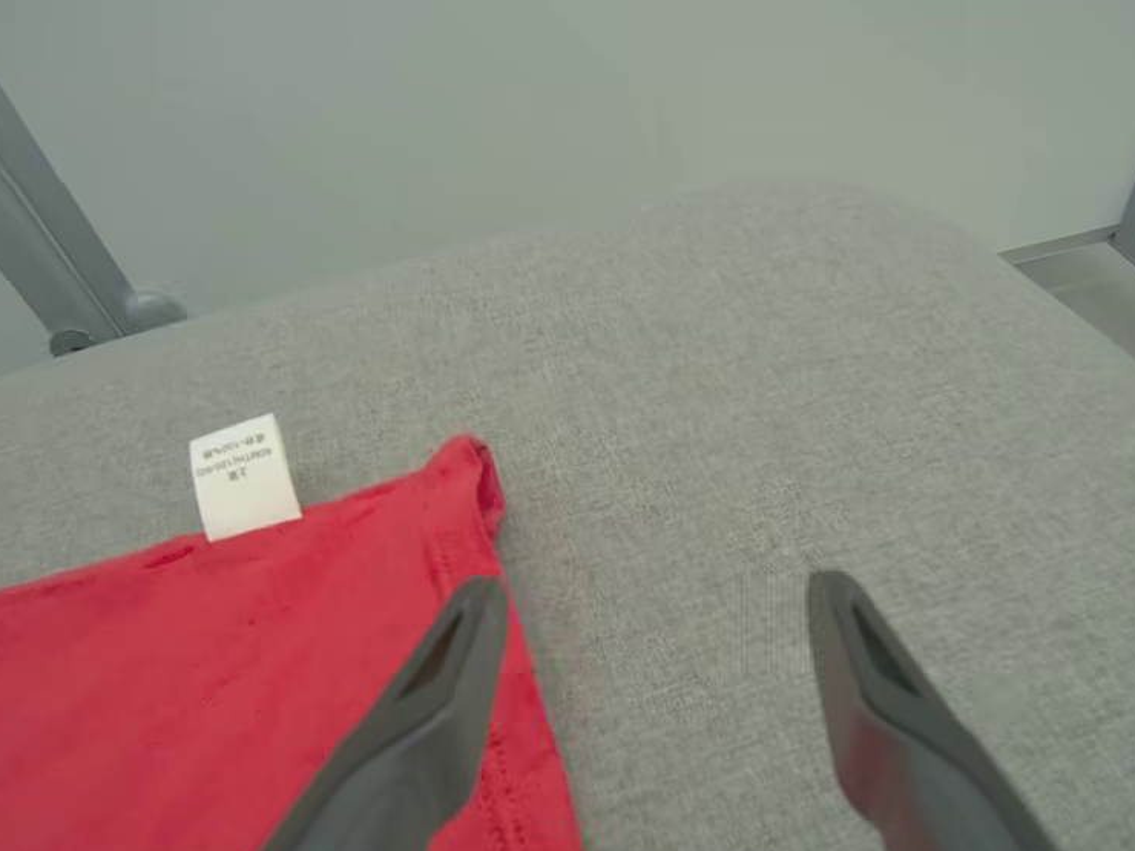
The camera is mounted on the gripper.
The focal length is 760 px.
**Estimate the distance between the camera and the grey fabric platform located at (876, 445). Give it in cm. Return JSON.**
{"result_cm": 23.4}

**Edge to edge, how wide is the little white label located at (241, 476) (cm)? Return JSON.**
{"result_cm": 2.7}

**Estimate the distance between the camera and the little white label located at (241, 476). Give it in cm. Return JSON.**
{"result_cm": 21.5}

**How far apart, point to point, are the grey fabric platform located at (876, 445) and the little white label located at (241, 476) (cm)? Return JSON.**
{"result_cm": 18.9}

